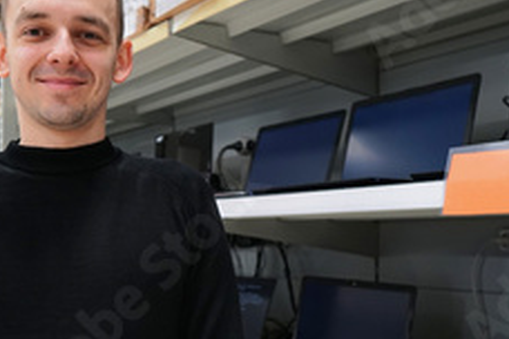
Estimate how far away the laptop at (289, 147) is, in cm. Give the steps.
Endpoints: (245, 191), (344, 111)
Actual span: about 36.8 cm
Span in the image = sqrt((344 - 245)^2 + (191 - 111)^2) = 127 px
Focal length: about 660 px
Distance from the camera = focal length * actual span / span in the image = 660 * 36.8 / 127 = 191.2 cm
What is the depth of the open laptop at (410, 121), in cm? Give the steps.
Endpoints: (347, 128), (471, 128)
Actual span: about 29.5 cm
Span in the image = 471 - 347 = 124 px
Distance from the camera = focal length * actual span / span in the image = 660 * 29.5 / 124 = 157.0 cm
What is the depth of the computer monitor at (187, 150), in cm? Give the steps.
Endpoints: (153, 147), (213, 147)
Actual span: about 21.3 cm
Span in the image = 213 - 153 = 60 px
Distance from the camera = focal length * actual span / span in the image = 660 * 21.3 / 60 = 234.3 cm
